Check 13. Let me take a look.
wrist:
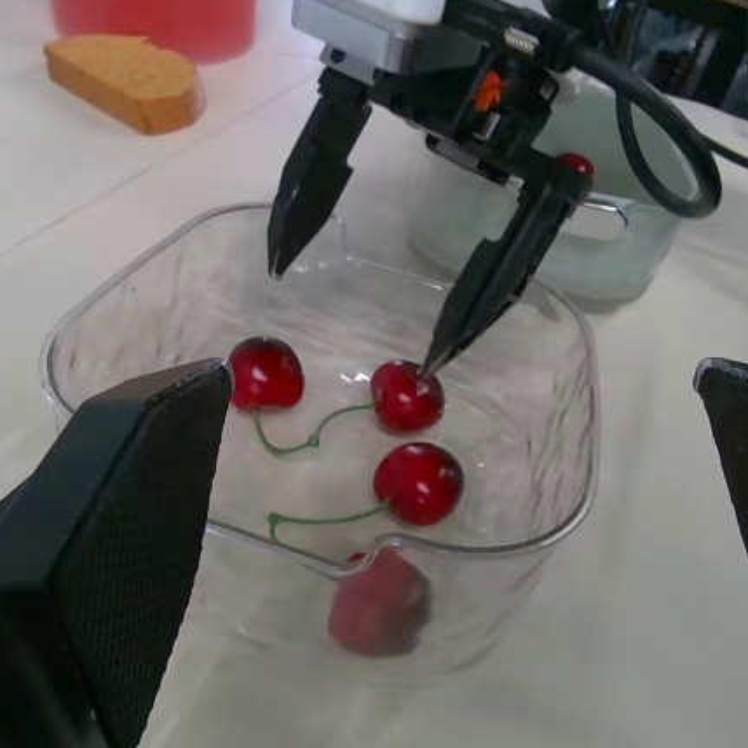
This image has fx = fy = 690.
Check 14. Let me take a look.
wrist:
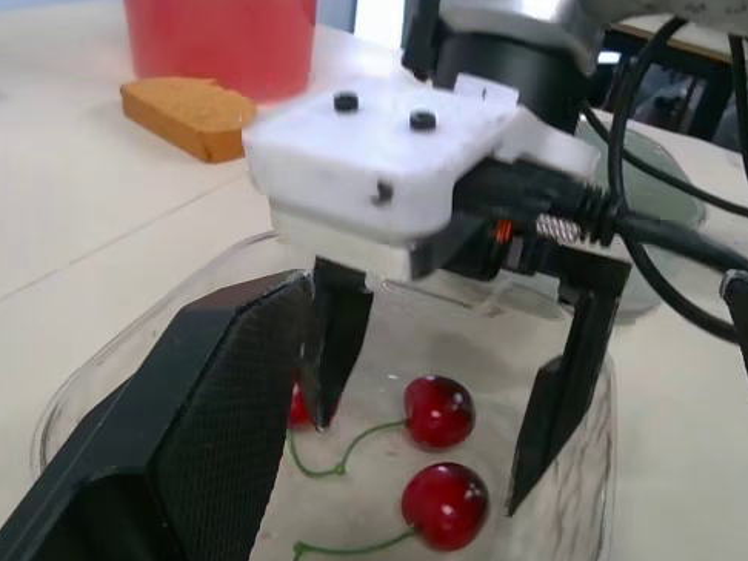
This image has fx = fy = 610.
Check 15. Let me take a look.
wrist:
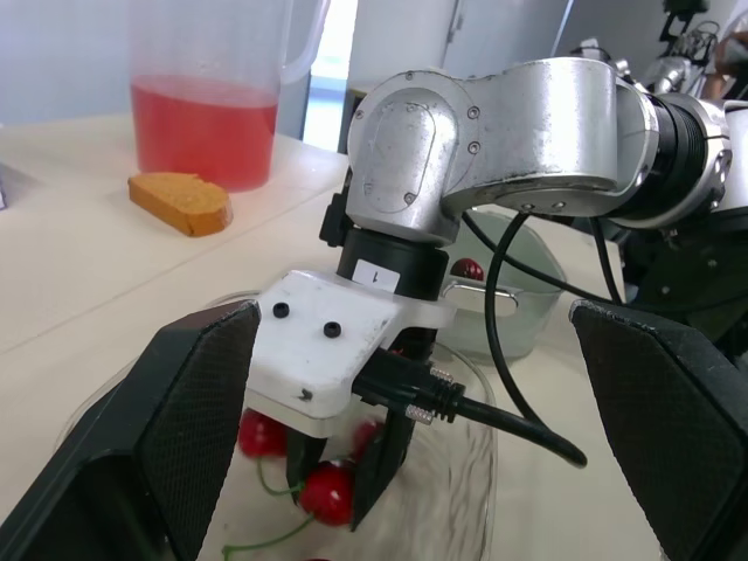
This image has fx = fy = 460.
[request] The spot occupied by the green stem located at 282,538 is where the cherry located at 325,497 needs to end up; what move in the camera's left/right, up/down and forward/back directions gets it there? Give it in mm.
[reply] 20 millimeters to the left; 17 millimeters down; 5 millimeters back.
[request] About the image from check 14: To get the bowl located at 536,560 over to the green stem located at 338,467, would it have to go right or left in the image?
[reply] Left.
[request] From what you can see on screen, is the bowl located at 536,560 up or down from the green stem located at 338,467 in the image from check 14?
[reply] Down.
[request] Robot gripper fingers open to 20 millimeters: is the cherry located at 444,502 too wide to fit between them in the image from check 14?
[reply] Yes.
